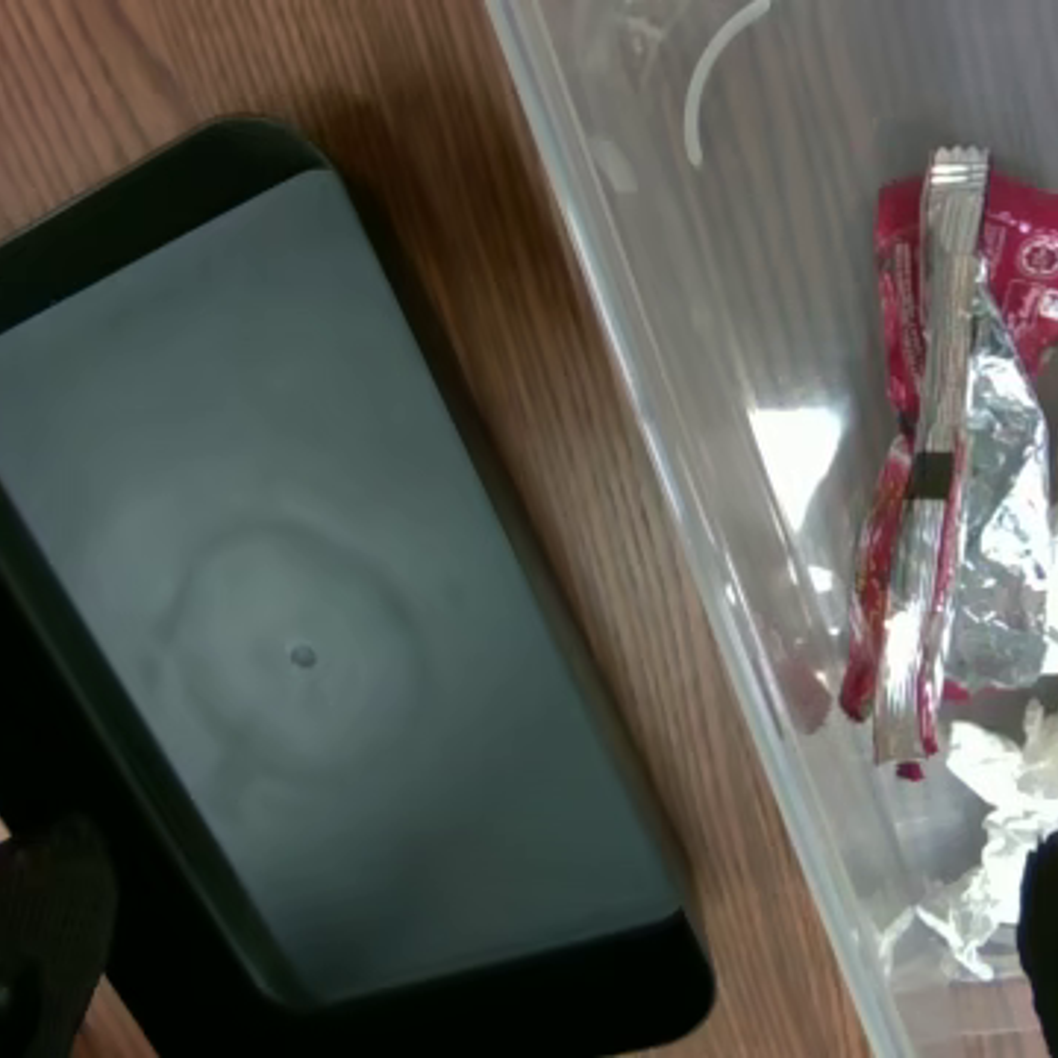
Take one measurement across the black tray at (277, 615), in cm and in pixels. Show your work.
Actual span ≈ 18.3 cm
Opposite edges: (10, 826), (527, 534)
Span in pixels = √((527 − 10)² + (826 − 534)²) = 594 px
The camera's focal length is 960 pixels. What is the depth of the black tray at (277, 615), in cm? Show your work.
Depth = focal length × actual span / span in pixels = 960 × 18.3 / 594 = 29.6 cm
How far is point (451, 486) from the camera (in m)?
0.274
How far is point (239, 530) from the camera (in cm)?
28.9
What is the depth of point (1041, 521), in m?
0.199
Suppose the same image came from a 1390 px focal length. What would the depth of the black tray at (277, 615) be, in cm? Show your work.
Depth = focal length × actual span / span in pixels = 1390 × 18.3 / 594 = 42.8 cm
